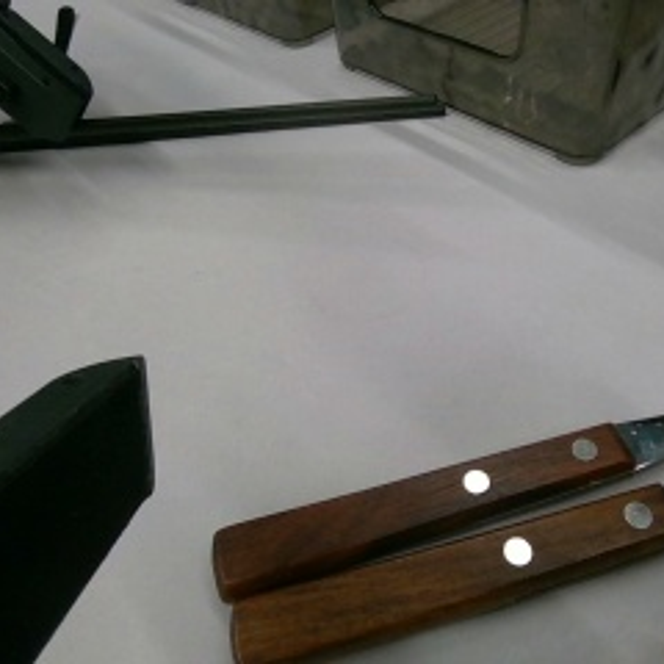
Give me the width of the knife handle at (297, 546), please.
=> Maybe 0.013 meters.
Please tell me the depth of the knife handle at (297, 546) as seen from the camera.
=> The camera is 0.129 meters from the knife handle at (297, 546).
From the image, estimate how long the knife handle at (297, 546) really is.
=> Best guess, 0.096 meters.
